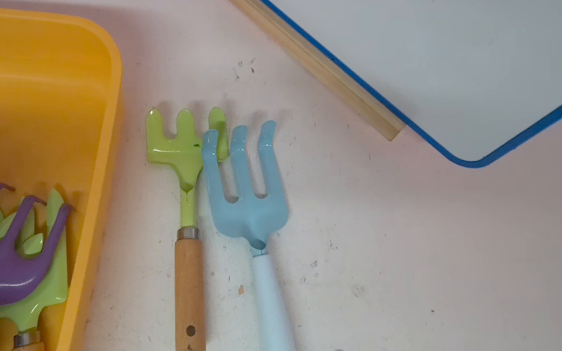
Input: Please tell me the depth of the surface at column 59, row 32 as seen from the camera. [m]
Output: 0.277m
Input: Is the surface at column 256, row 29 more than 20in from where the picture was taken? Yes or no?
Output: no
